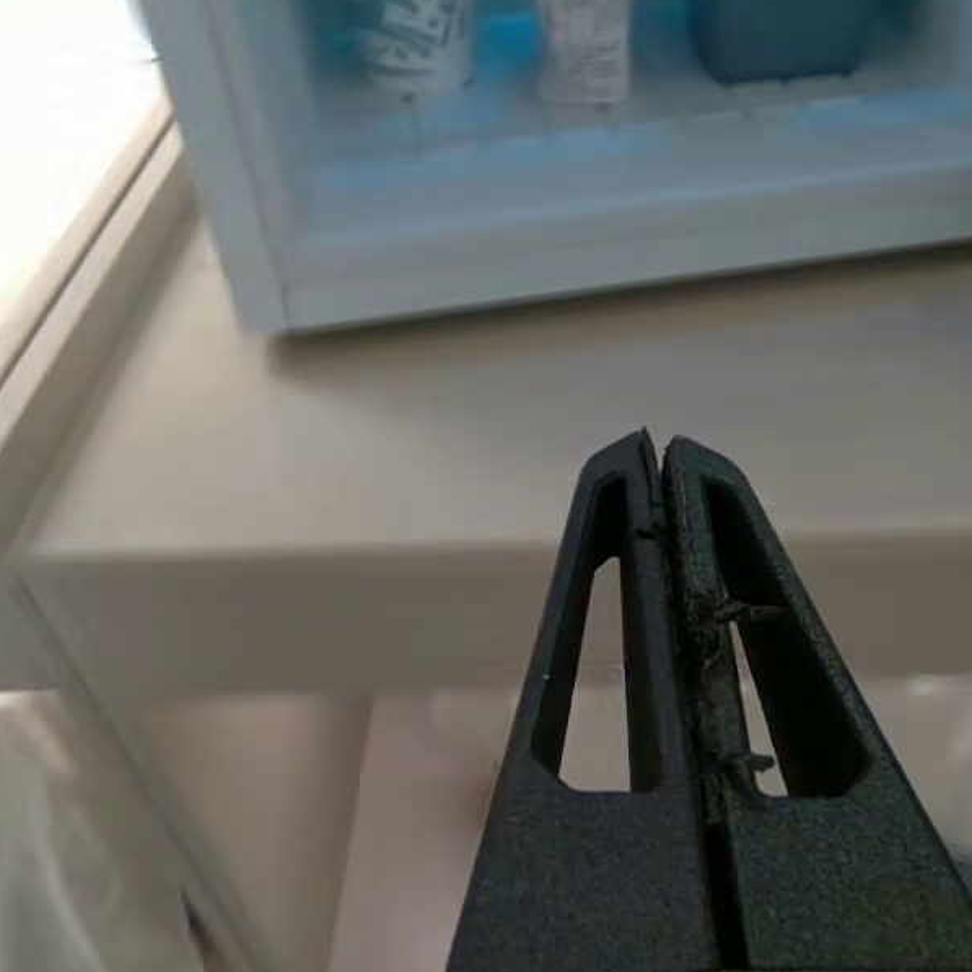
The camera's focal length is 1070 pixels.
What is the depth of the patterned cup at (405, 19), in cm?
50.1
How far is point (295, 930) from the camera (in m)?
0.699
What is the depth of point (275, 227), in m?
0.422
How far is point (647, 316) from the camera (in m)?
0.466
